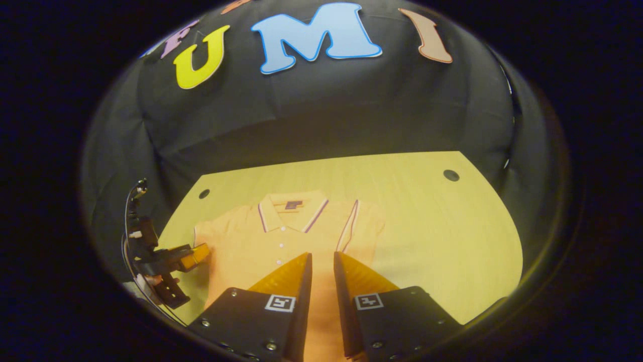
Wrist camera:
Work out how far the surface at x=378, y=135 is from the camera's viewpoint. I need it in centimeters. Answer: 51.4
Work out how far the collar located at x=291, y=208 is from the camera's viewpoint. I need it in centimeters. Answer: 40.3
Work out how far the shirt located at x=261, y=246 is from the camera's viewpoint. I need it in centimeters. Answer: 32.2
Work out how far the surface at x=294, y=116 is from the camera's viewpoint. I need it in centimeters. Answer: 48.6
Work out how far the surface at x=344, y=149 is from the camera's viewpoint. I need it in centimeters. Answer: 56.2
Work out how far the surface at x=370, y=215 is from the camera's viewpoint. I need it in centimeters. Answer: 33.2
